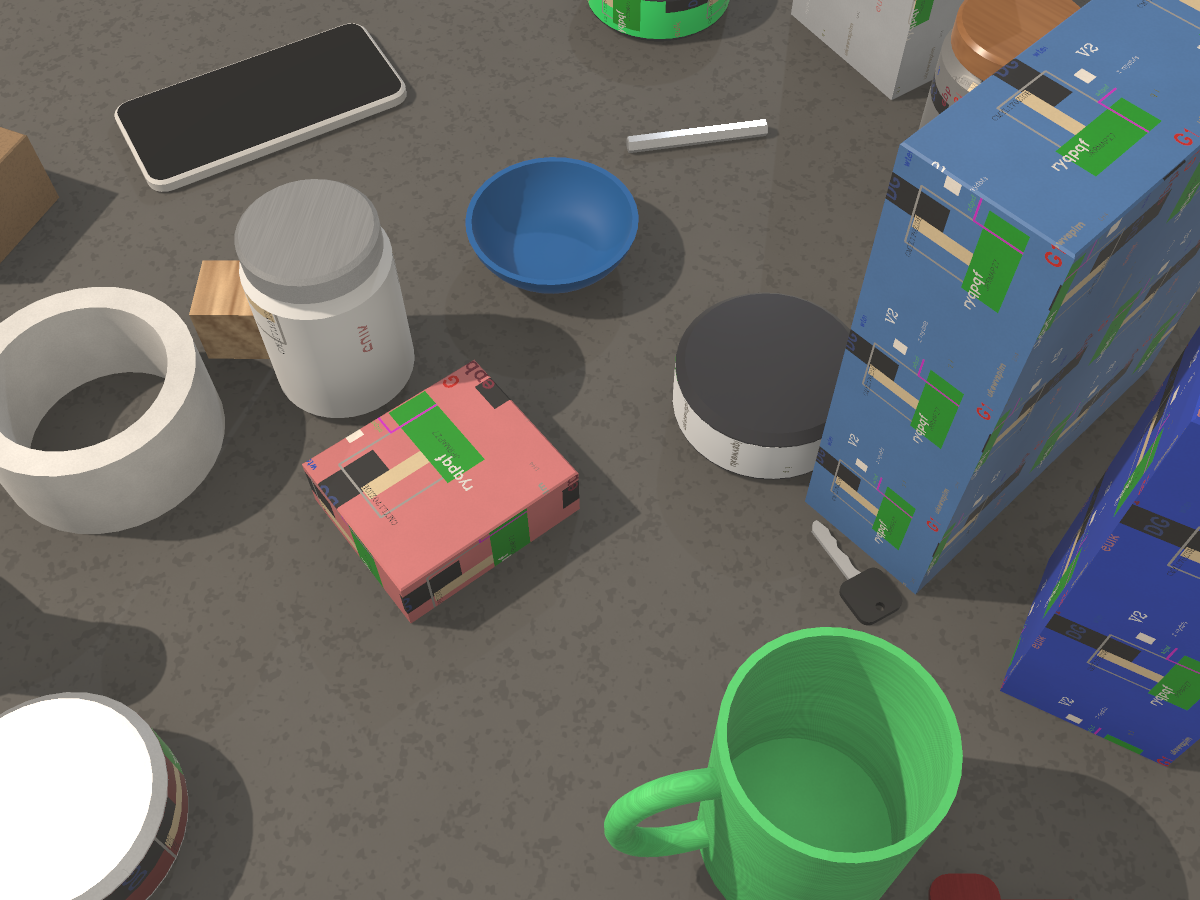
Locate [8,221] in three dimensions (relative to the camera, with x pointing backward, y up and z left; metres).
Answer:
(-0.615, 0.115, 0.297)

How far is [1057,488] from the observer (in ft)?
1.788

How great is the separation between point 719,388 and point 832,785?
0.171m

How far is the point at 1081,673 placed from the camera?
17.86 inches

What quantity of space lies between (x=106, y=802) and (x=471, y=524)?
0.552ft

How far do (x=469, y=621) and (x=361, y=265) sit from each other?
0.153 meters

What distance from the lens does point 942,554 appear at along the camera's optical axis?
1.639ft

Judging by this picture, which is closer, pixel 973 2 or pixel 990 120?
pixel 990 120

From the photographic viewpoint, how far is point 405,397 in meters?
0.574

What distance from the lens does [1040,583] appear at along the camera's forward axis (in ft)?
1.693

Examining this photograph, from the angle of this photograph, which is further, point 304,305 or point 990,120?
point 304,305

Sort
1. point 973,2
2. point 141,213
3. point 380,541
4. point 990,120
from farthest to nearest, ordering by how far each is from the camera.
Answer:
point 141,213
point 973,2
point 380,541
point 990,120

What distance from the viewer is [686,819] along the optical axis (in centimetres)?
46.6

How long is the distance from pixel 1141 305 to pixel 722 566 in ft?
0.637

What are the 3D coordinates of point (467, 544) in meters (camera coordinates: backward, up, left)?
(-0.496, -0.038, 0.054)

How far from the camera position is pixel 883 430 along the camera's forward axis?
18.16 inches

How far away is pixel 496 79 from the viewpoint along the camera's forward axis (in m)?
0.693
